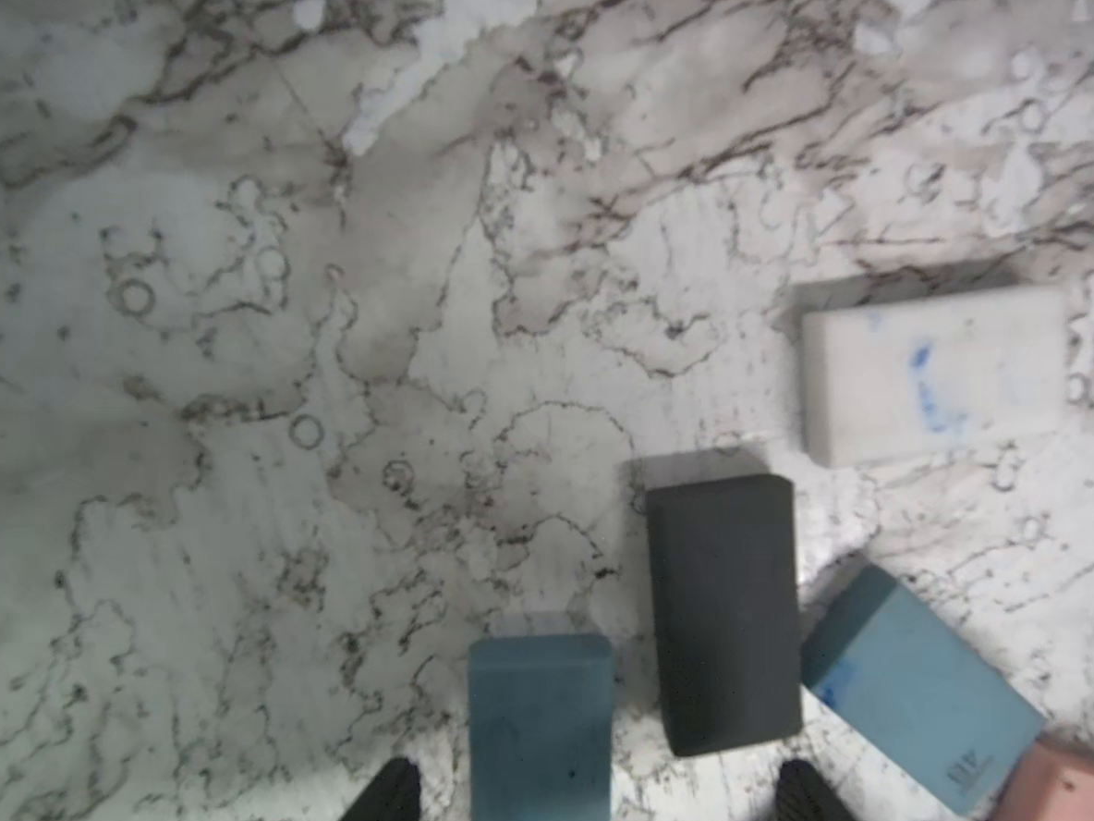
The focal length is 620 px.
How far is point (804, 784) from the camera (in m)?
0.087
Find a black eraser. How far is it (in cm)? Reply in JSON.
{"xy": [748, 583], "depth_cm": 10.3}
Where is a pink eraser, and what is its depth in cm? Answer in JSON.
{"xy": [1069, 814], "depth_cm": 12.3}
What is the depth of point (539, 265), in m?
0.098
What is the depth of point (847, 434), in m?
0.105
